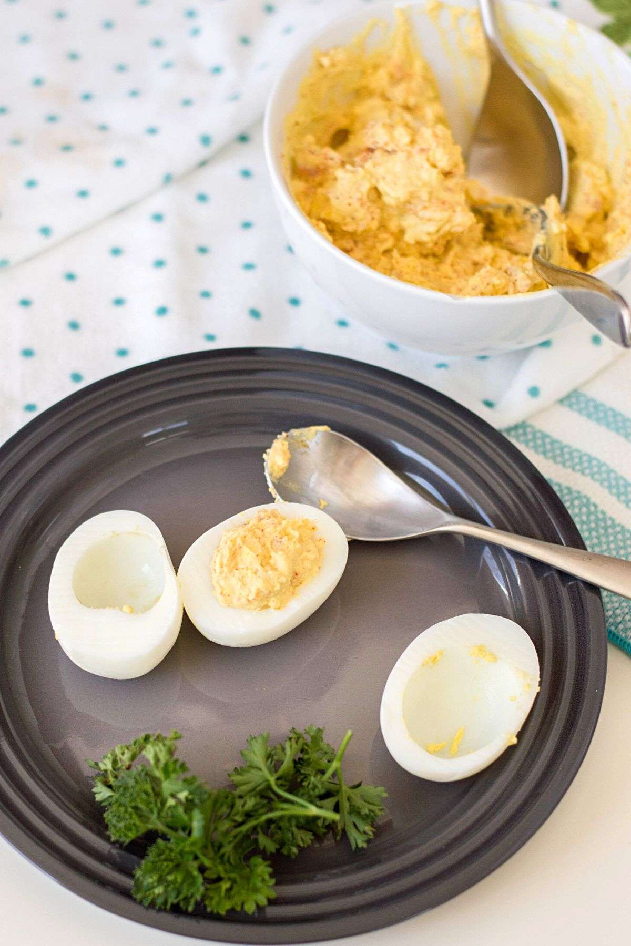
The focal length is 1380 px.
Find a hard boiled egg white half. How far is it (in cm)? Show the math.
Location: (267, 618)
Opposite edges: (187, 614), (346, 542)
Size in the image = √((346 - 187)² + (614 - 542)²) = 175 px
Physical size ≈ 5.8 cm
Distance = focal length · physical size / size in the image = 1380 · 5.8 / 175 = 45.7 cm
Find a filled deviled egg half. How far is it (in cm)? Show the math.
Location: (261, 572)
Opposite edges: (187, 614), (341, 529)
Size in the image = √((341 - 187)² + (614 - 529)²) = 176 px
Physical size ≈ 5.8 cm
Distance = focal length · physical size / size in the image = 1380 · 5.8 / 176 = 45.5 cm
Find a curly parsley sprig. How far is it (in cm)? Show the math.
Location: (227, 818)
Opposite edges: (108, 832), (383, 798)
Size in the image = √((383 - 108)² + (832 - 798)²) = 277 px
Physical size ≈ 8.3 cm
Distance = focal length · physical size / size in the image = 1380 · 8.3 / 277 = 41.4 cm
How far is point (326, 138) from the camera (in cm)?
56.1
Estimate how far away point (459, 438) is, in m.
0.50
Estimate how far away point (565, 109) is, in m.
0.56
